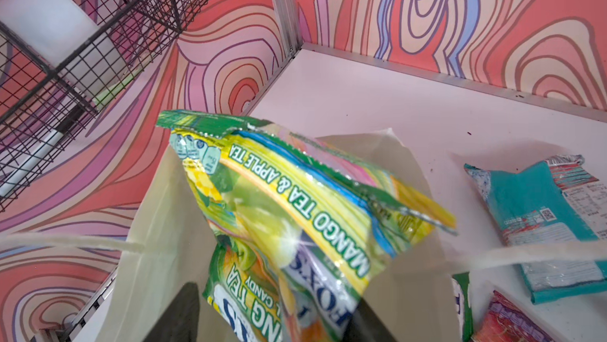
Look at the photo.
the 3d offset from hand to the yellow-green snack packet seen at x=312, y=218 in hand frame
Use inches. Reply in plain English.
To land the fingertips on the yellow-green snack packet seen at x=312, y=218, translate the gripper 0.5 inches to the right, 1.5 inches up and 0.2 inches back.
How far laterally do the gripper fingers have to travel to be aligned with the teal packet seen at x=550, y=203 in inches? Reply in plain English.
I need to move sideways to line up with the teal packet seen at x=550, y=203, and the move is 12.5 inches to the right.
How far in front of the end effector tip, along its axis, is the teal packet seen at x=550, y=203 in inches? Reply in plain English.
In the pointing direction, the distance still to close between the jaws and the teal packet seen at x=550, y=203 is 6.9 inches.
